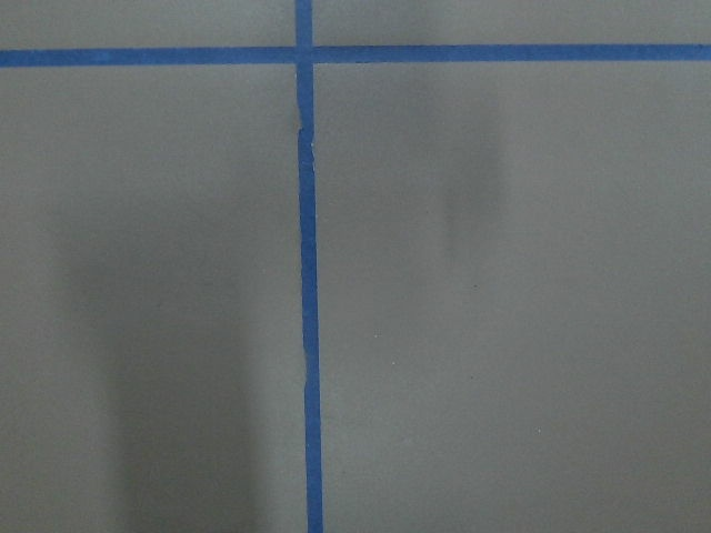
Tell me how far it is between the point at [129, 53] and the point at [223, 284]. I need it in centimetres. 14.9 cm.
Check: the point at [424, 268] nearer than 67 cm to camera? Yes.
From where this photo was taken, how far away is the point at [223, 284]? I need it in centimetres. 31.9 cm.
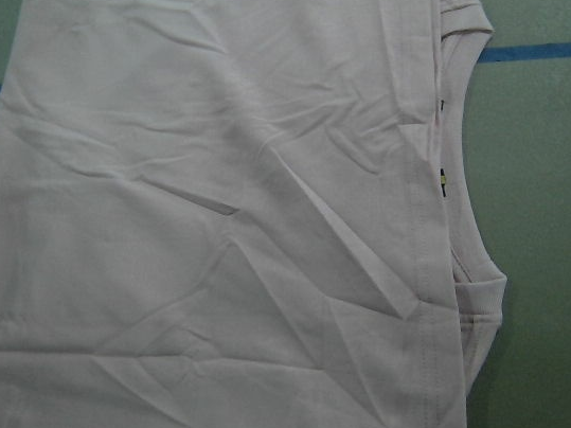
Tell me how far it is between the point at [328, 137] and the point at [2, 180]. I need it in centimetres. 24.3 cm.
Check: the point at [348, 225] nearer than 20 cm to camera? No.
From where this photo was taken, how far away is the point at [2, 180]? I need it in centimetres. 36.3 cm.
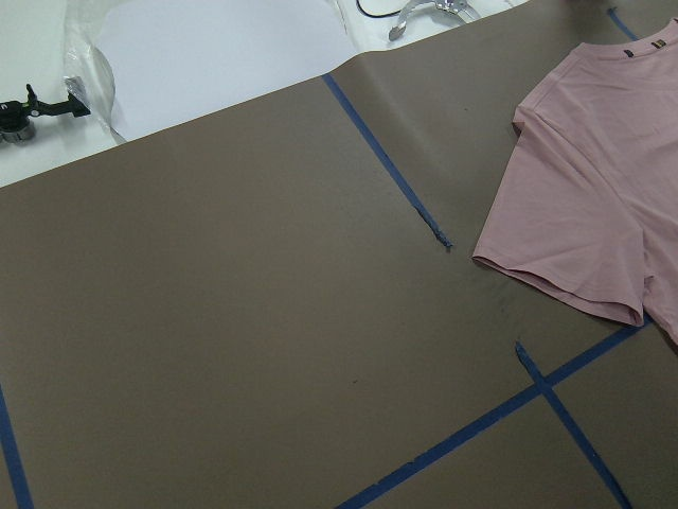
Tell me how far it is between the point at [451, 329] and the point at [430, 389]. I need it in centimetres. 5.9 cm.
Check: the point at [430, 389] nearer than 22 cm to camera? No.
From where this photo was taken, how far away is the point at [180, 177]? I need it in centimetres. 49.4 cm.
